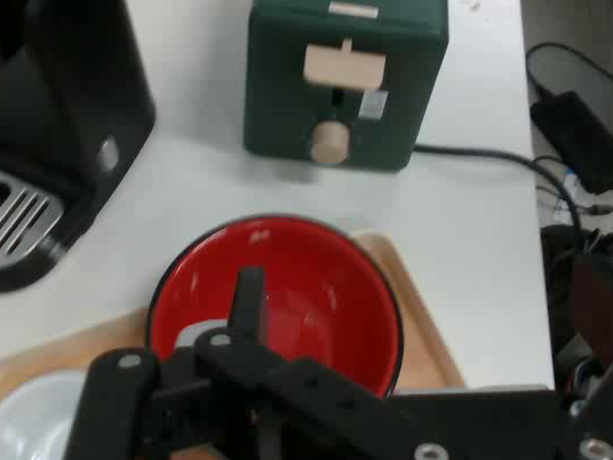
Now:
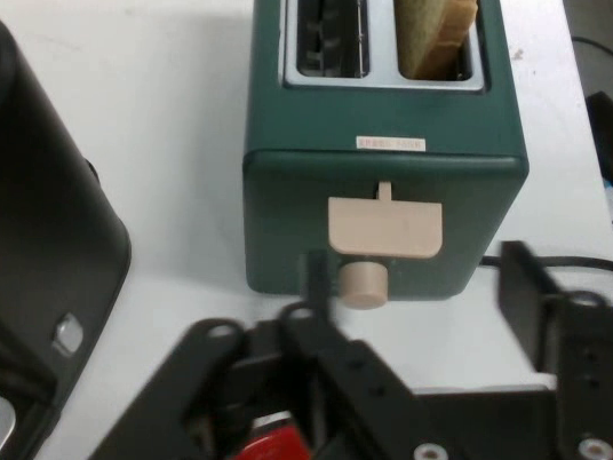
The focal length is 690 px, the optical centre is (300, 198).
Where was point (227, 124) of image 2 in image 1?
[237, 34]
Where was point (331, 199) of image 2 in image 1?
[308, 45]
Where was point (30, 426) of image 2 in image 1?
[75, 215]
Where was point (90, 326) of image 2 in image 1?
[122, 157]
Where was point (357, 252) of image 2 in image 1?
[324, 84]
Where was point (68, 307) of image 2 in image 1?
[110, 131]
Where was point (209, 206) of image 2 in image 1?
[218, 91]
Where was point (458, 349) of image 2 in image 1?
[399, 207]
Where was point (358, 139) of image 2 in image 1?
[331, 3]
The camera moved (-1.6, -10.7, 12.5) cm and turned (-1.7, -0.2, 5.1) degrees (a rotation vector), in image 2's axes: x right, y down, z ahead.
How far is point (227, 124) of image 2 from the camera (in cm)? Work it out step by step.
In image 1: (237, 34)
Lens distortion: small
Without the rotation = (237, 34) rotated by (1.7, 0.2, -5.1) degrees = (224, 19)
Shift in y = 19 - 124 = -105 px
Pixels from centre = 19 - 198 = -179 px
Depth = (focal length * move down - pixels from centre * move ahead) / shift = (690 * (-10.7) - (-179) * 12.5) / (-105) = (-7383 - (-2237.5)) / (-105) = -5145.5 / (-105) = 49.0 cm
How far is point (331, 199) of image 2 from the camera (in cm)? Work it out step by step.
In image 1: (308, 45)
Lens distortion: small
Without the rotation = (308, 45) rotated by (1.7, 0.2, -5.1) degrees = (296, 23)
Shift in y = 23 - 199 = -176 px
Pixels from centre = 23 - 198 = -175 px
Depth = (focal length * move down - pixels from centre * move ahead) / shift = (690 * (-10.7) - (-175) * 12.5) / (-176) = (-7383 - (-2187.5)) / (-176) = -5195.5 / (-176) = 29.5 cm
